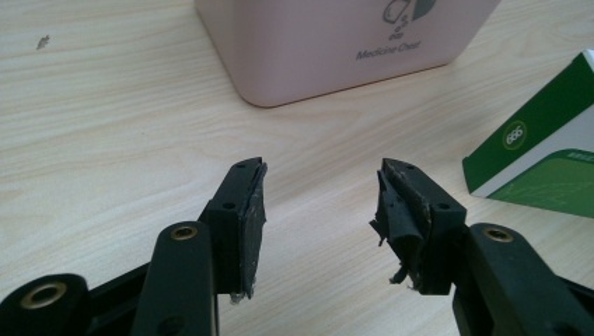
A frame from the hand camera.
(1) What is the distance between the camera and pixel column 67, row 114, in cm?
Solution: It's roughly 18.9 cm from the lens.
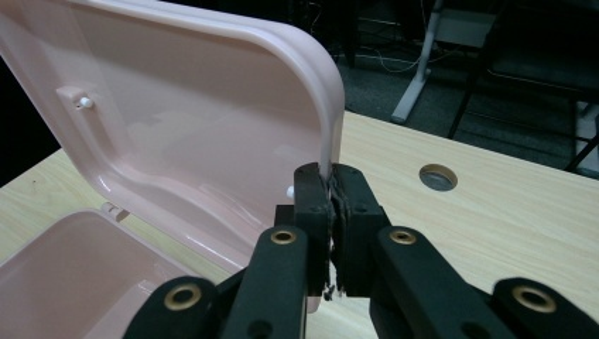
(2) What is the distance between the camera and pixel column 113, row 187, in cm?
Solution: It's roughly 25.2 cm from the lens.
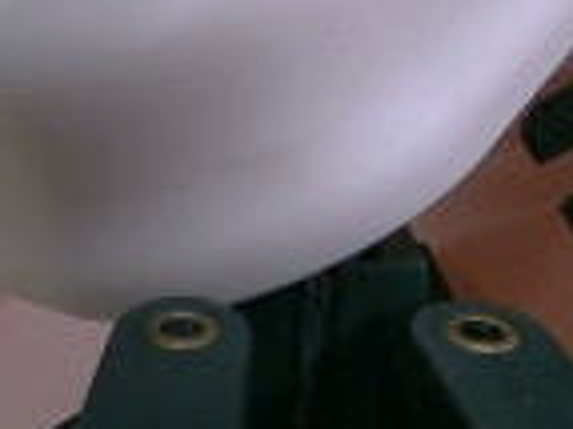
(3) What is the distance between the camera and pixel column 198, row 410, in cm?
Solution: It's roughly 6.5 cm from the lens.
